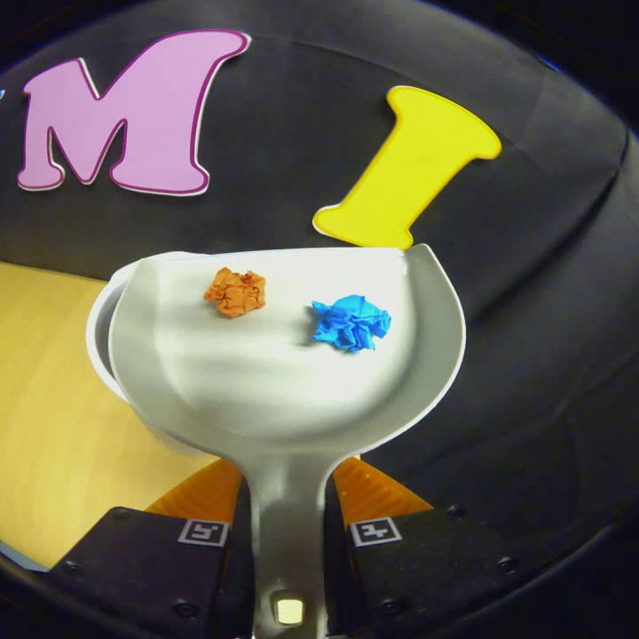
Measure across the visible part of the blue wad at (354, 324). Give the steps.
Physical span ~ 4.4 cm
Edges: (313, 322), (389, 326)
Span in pixels = sqrt((389 - 313)**2 + (326 - 322)**2) = 76 px
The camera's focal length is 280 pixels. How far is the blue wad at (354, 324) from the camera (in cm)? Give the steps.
Distance = focal length * physical span / span in pixels = 280 * 4.4 / 76 = 16.2 cm
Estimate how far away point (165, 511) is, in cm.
7.2
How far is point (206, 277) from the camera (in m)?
0.180
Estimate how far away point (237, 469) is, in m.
0.108
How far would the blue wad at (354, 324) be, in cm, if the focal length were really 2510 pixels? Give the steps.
Distance = focal length * physical span / span in pixels = 2510 * 4.4 / 76 = 145.3 cm
